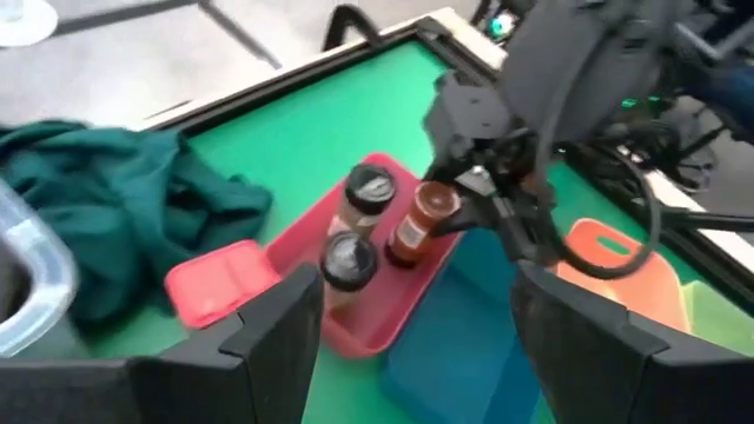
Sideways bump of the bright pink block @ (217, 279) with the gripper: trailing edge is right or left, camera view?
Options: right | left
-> right
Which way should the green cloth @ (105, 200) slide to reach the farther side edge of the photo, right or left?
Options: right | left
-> right
